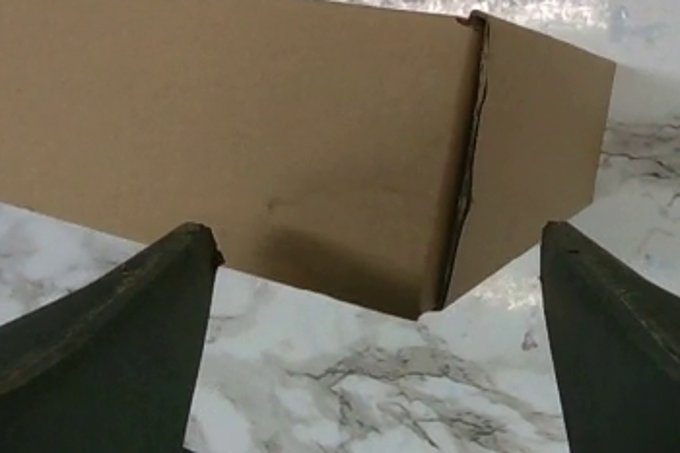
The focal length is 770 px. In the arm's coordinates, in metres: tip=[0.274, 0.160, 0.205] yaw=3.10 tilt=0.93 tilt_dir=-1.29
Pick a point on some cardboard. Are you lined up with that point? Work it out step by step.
Cardboard: pixel (372, 154)
Spot straight below the gripper: (403, 230)
Error right in the image ≈ -0.008 m
Error up in the image ≈ 0.016 m
Image right, in the arm's axes = (cos(yaw), sin(yaw)) = (cos(3.10), sin(3.10)) = (-0.999, 0.042)
Image up, in the arm's axes = (-sin(yaw), cos(yaw)) = (-0.042, -0.999)
Move = error right × image right + error up × image up = -0.008 × (-0.999, 0.042) + 0.016 × (-0.042, -0.999) = (0.007, -0.016) m
Target = tip + move = (0.274, 0.160) + (0.007, -0.016) = (0.281, 0.144) m
Distance to move = √(0.007² + (-0.016)²) = 0.017 m
Lined up (within 0.02 m)? 0.017 < 0.02, so yes
